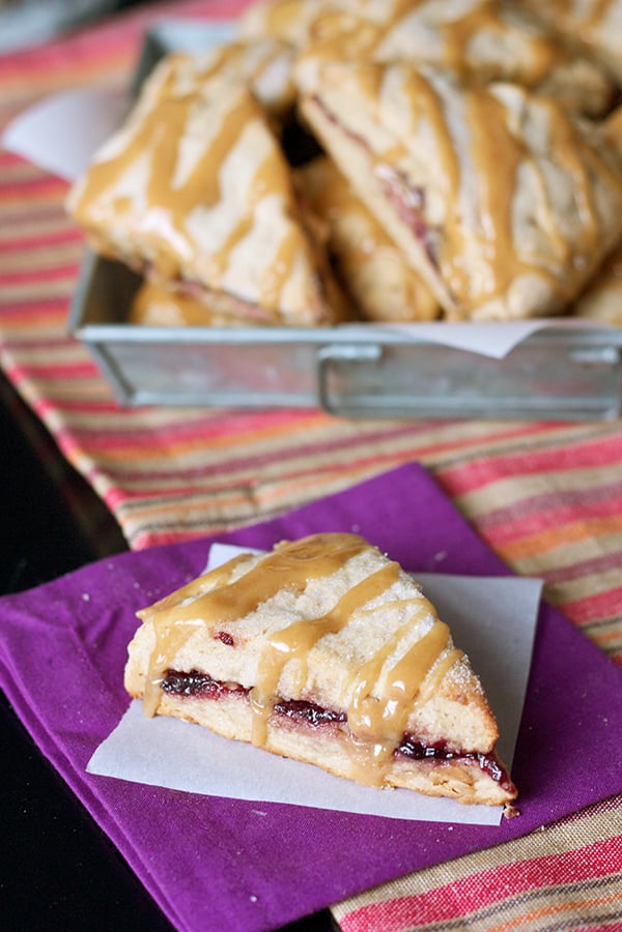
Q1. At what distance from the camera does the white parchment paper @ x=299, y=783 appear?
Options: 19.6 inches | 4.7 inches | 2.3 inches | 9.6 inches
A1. 19.6 inches

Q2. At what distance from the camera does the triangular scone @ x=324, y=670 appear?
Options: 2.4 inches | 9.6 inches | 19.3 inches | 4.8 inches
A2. 19.3 inches

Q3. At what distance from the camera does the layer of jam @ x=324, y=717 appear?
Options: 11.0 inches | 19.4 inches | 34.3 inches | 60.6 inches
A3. 19.4 inches

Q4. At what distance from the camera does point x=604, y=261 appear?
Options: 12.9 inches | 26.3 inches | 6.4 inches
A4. 26.3 inches

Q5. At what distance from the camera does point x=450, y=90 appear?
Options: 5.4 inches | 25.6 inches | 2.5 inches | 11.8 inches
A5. 25.6 inches

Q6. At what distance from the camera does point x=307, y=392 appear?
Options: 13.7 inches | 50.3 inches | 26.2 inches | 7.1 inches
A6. 26.2 inches

